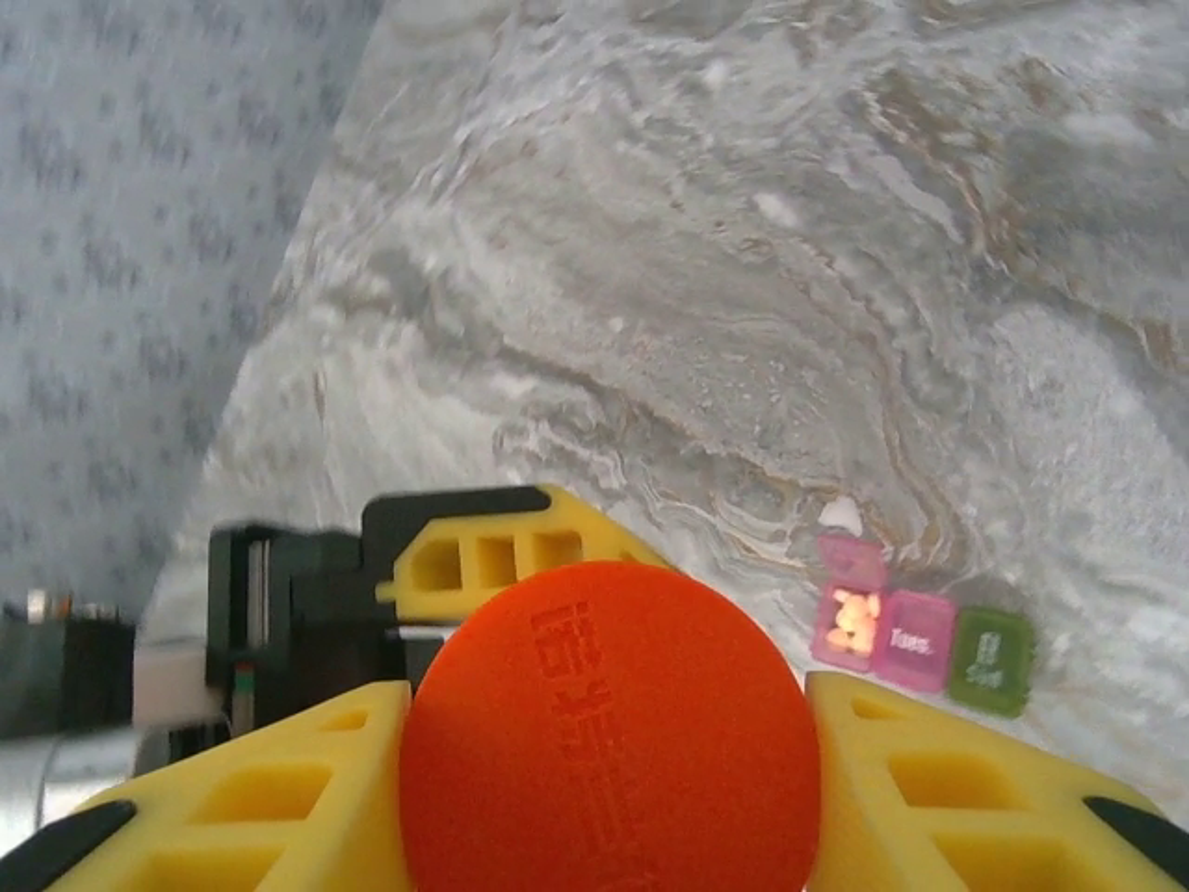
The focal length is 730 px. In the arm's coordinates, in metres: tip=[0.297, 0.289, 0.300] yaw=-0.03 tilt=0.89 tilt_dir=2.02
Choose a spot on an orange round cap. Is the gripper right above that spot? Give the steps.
Orange round cap: pixel (608, 738)
Spot straight below the gripper: (605, 721)
Error right in the image ~ 0.007 m
Error up in the image ~ -0.001 m
Image right, in the arm's axes = (cos(yaw), sin(yaw)) = (cos(-0.03), sin(-0.03)) = (1.000, -0.030)
Image up, in the arm's axes = (-sin(yaw), cos(yaw)) = (0.030, 1.000)
Move = error right * image right + error up * image up = 0.007 * (1.000, -0.030) + (-0.001) * (0.030, 1.000) = (0.007, -0.001) m
Target = tip + move = (0.297, 0.289) + (0.007, -0.001) = (0.304, 0.288) m
Distance to move = sqrt(0.007**2 + (-0.001)**2) = 0.007 m
Lined up (within 0.02 m)? 0.007 < 0.02, so yes
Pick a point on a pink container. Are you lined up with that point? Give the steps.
Pink container: pixel (914, 640)
Spot straight below the gripper: (605, 721)
Error right in the image ~ 0.007 m
Error up in the image ~ 0.021 m
Image right, in the arm's axes = (cos(yaw), sin(yaw)) = (cos(-0.03), sin(-0.03)) = (1.000, -0.030)
Image up, in the arm's axes = (-sin(yaw), cos(yaw)) = (0.030, 1.000)
Move = error right * image right + error up * image up = 0.007 * (1.000, -0.030) + 0.021 * (0.030, 1.000) = (0.008, 0.021) m
Target = tip + move = (0.297, 0.289) + (0.008, 0.021) = (0.305, 0.310) m
Distance to move = sqrt(0.008**2 + 0.021**2) = 0.022 m
Lined up (within 0.02 m)? 0.022 >= 0.02, so no
